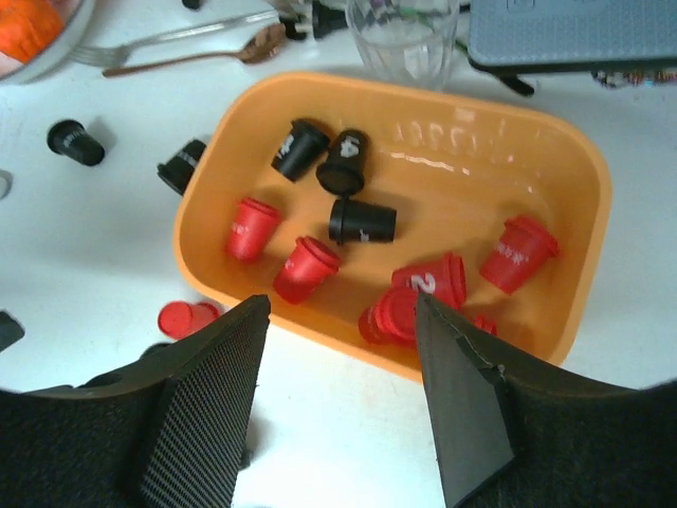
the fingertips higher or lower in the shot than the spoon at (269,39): lower
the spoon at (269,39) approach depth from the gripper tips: 30 centimetres
